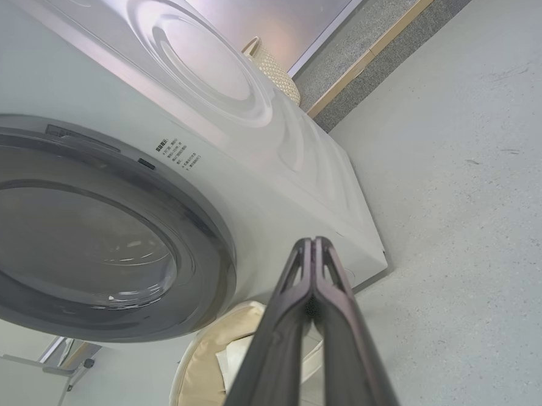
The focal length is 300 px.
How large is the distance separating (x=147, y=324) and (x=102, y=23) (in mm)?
500

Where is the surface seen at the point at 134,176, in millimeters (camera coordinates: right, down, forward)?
(-160, -31, 378)

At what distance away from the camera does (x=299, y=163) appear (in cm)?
55.8

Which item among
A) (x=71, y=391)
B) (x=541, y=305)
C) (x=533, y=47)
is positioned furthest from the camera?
(x=71, y=391)

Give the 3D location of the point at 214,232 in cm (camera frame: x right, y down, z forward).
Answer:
(-8.0, 4.2, 44.0)

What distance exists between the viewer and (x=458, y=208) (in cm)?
54.2

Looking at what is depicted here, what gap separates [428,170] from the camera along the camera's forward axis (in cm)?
64.9

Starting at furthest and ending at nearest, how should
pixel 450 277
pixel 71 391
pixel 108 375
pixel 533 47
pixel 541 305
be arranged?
1. pixel 71 391
2. pixel 108 375
3. pixel 533 47
4. pixel 450 277
5. pixel 541 305

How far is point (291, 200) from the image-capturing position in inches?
18.03

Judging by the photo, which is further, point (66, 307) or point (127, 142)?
point (66, 307)

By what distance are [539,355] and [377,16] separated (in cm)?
105.6

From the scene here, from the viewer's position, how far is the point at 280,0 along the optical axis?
3.663ft

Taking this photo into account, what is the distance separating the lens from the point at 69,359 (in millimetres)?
2125

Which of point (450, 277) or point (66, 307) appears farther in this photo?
point (66, 307)

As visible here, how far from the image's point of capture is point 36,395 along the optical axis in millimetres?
1941

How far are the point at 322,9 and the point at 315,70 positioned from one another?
24.3cm

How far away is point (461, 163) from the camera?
58.6cm

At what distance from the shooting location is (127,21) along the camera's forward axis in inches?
16.36

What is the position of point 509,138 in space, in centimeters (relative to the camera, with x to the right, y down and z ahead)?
(46.2, -12.6, 52.3)

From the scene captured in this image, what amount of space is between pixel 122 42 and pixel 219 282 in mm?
360

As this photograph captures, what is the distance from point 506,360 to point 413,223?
0.983ft

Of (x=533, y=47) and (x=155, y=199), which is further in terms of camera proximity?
(x=533, y=47)

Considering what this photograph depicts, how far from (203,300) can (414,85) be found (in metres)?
0.805
